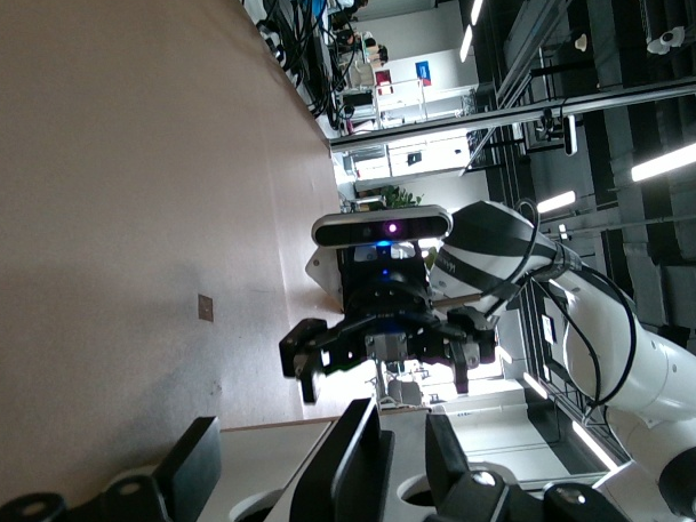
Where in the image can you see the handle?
[356,458]

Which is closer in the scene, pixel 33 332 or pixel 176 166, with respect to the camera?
pixel 33 332

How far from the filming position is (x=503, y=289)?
1.538 feet

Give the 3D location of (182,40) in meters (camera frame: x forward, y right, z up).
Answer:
(0.464, -0.174, 0.231)

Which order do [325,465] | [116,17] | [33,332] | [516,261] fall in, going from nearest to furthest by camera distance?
[325,465] < [33,332] < [116,17] < [516,261]

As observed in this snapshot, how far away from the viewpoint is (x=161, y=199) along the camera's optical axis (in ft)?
1.235

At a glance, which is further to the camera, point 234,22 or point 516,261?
point 234,22

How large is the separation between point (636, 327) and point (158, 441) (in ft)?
1.694

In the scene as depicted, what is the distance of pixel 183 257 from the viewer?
397mm

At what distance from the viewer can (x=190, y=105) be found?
0.459 meters

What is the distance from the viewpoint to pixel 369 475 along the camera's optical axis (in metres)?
0.212

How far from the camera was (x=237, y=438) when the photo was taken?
340 millimetres

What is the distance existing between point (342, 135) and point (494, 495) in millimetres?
1501

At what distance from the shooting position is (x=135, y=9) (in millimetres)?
380

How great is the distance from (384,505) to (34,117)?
0.278 m

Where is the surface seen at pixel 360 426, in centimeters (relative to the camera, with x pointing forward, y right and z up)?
(19.7, 0.6, -7.4)

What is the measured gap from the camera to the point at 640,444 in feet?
1.910

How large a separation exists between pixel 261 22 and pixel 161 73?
43.4 cm
